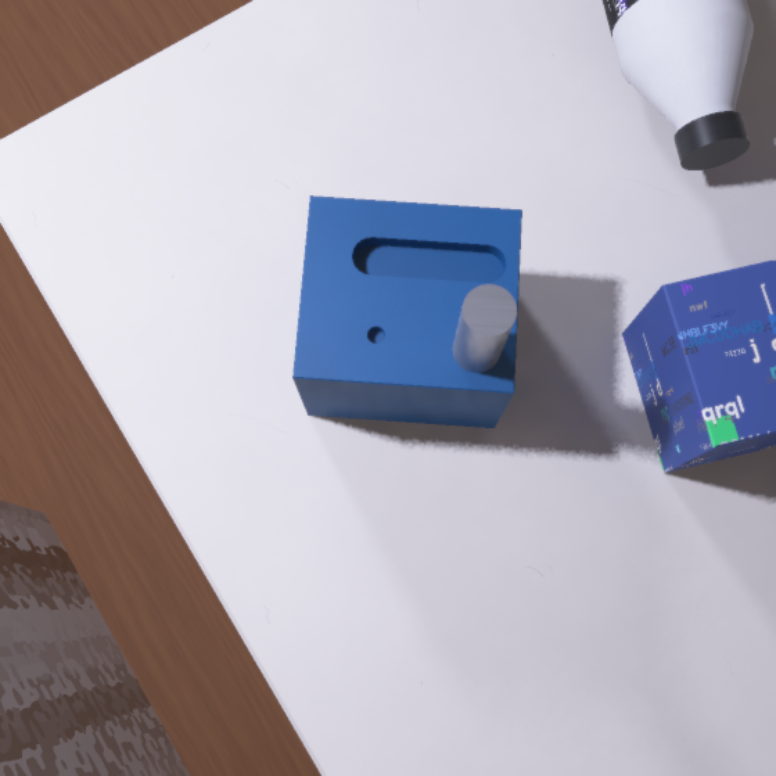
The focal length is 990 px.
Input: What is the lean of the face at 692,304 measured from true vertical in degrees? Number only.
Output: 90
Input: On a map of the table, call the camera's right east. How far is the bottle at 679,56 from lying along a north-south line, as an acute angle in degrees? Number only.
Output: 10
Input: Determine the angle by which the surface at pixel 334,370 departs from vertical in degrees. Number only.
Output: 90
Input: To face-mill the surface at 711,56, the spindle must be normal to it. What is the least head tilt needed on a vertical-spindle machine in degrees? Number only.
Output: 26
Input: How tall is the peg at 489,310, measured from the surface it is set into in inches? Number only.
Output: 2
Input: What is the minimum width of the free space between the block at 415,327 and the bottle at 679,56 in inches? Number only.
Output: 3
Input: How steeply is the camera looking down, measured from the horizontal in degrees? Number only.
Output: 77
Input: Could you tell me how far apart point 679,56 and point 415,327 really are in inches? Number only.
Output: 7
